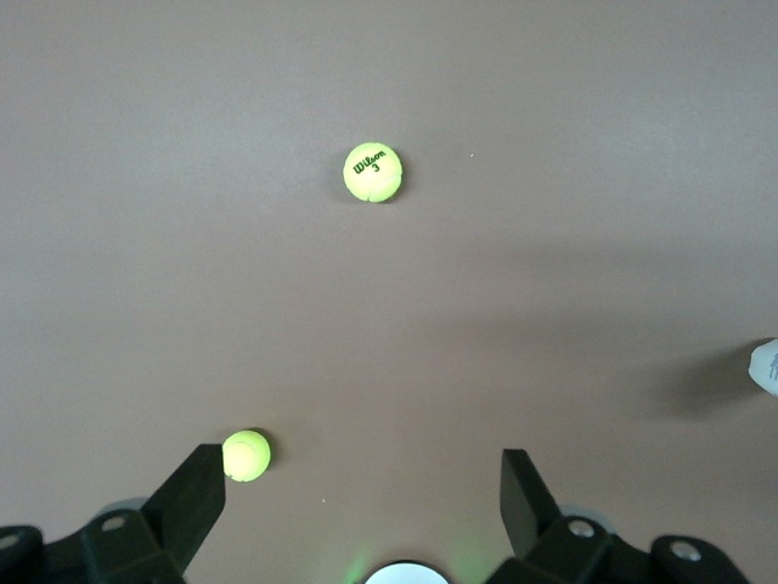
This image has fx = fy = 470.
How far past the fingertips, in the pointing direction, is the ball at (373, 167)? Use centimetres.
38.4 centimetres
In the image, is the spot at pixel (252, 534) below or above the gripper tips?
below
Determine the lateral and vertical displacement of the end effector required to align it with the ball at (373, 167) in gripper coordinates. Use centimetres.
left by 1.2 centimetres, up by 17.6 centimetres
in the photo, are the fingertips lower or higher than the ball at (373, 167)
lower
